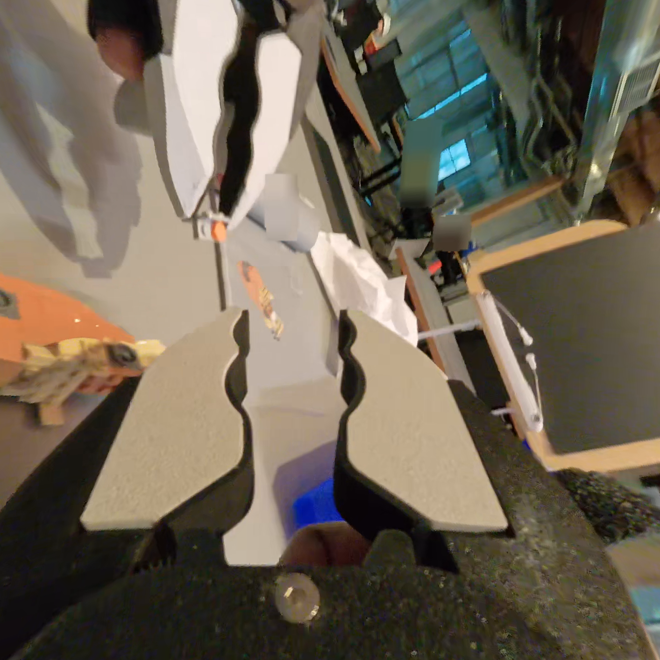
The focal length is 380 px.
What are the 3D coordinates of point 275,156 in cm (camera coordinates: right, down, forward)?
(-2.8, -8.3, 18.2)

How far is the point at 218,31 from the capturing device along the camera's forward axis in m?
0.14

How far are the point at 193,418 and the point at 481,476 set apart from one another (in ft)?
0.19

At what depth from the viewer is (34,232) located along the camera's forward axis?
16.9 centimetres

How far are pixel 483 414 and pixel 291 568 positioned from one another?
5.5 cm

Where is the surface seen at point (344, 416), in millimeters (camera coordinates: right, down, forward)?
(3, 19, 83)

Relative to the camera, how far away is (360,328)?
114 mm

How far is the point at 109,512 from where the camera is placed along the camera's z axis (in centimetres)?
5.9

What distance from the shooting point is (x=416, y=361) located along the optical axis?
0.335 ft

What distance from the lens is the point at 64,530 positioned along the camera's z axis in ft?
0.18

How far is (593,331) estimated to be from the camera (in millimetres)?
563

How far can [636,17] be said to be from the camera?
323.5cm

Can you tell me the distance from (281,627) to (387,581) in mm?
15

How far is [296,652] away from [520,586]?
3.4 cm

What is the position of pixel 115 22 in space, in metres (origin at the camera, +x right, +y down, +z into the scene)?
(-0.081, -0.115, 0.137)

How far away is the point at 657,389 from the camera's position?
52.3 centimetres
